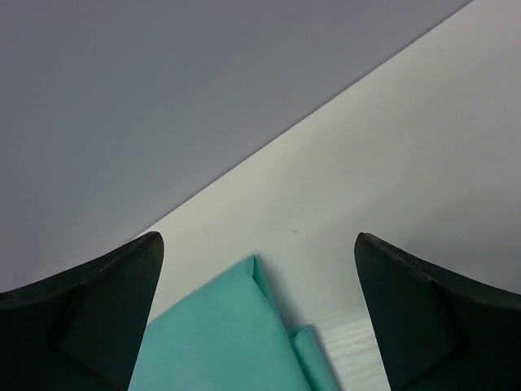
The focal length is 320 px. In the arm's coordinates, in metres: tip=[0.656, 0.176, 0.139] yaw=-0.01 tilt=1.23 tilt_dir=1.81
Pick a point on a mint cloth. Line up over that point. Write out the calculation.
Mint cloth: at (223, 340)
Spot straight below the gripper: (348, 255)
Error right in the image ≈ -0.116 m
Error up in the image ≈ -0.069 m
Image right, in the arm's axes = (cos(yaw), sin(yaw)) = (cos(-0.01), sin(-0.01)) = (1.000, -0.010)
Image up, in the arm's axes = (-sin(yaw), cos(yaw)) = (0.010, 1.000)
Move = error right × image right + error up × image up = -0.116 × (1.000, -0.010) + (-0.069) × (0.010, 1.000) = (-0.117, -0.068) m
New position = tip + move = (0.656, 0.176) + (-0.117, -0.068) = (0.539, 0.108) m
Distance to move = √((-0.117)² + (-0.068)²) = 0.135 m
Lined up already (within 0.02 m)? 0.135 ≥ 0.02, so no
